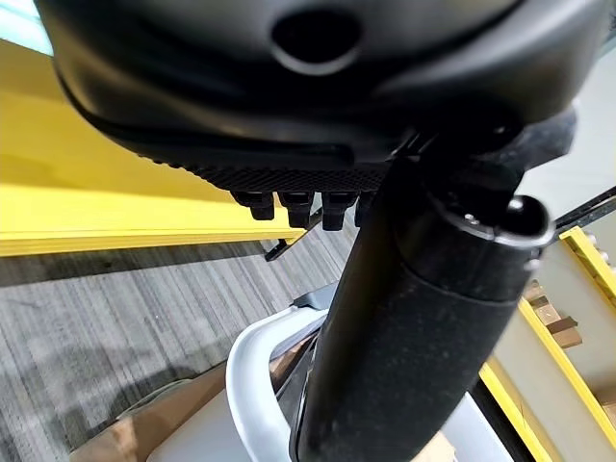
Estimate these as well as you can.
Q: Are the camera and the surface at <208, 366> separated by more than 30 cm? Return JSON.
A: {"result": true}
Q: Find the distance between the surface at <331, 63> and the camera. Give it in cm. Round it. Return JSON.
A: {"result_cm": 5}
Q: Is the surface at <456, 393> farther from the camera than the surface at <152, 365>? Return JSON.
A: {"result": false}
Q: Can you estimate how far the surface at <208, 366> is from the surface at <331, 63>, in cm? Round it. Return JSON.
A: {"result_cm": 72}
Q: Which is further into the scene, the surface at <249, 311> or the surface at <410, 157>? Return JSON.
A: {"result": "surface at <249, 311>"}
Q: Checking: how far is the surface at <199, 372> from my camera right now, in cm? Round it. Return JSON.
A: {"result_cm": 63}
